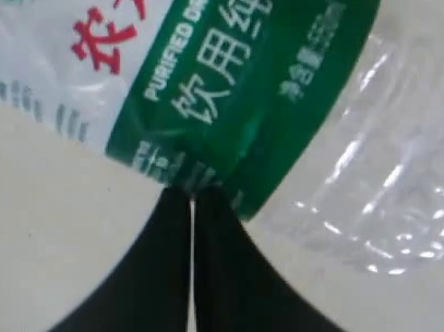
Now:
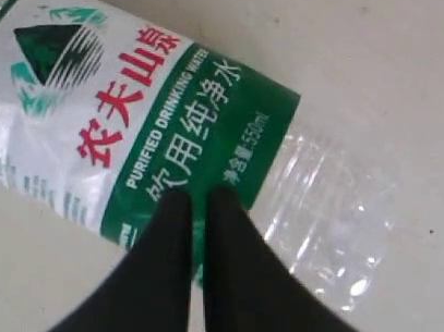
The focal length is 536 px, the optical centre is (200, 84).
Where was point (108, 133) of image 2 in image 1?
[116, 27]
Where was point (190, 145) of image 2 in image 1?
[233, 44]
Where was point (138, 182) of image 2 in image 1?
[159, 92]
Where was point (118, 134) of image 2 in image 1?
[130, 29]
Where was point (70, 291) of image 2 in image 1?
[77, 224]
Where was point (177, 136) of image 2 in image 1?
[214, 32]
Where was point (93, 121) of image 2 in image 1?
[93, 10]
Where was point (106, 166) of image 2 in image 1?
[114, 71]
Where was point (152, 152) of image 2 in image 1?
[178, 54]
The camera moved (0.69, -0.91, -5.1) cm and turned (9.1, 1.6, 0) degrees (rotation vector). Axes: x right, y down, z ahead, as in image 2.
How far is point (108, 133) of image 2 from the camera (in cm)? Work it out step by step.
Match in image 1: (116, 27)
Lens distortion: small
Corrected for the turn = (116, 27) rotated by (-9.1, -1.6, 0) degrees = (101, 112)
Disparity in y = 112 − 133 = -21 px
Pixels from centre = 112 − 84 = 28 px
Depth = (focal length × move down − pixels from centre × move ahead) ÷ disparity = (536 × (-0.91) − 28 × (-5.1)) ÷ (-21) = (-487.76 − (-142.8)) ÷ (-21) = -344.96 ÷ (-21) = 16.4 cm
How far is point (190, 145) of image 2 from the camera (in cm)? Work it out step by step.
Match in image 1: (233, 44)
Lens distortion: small
Corrected for the turn = (233, 44) rotated by (-9.1, -1.6, 0) degrees = (218, 129)
Disparity in x = 218 − 190 = 28 px
Pixels from centre = 218 − 200 = 18 px
Depth = (focal length × move right − pixels from centre × move ahead) ÷ disparity = (536 × 0.69 − 18 × (-5.1)) ÷ 28 = (369.84 − (-91.8)) ÷ 28 = 461.64 ÷ 28 = 16.5 cm
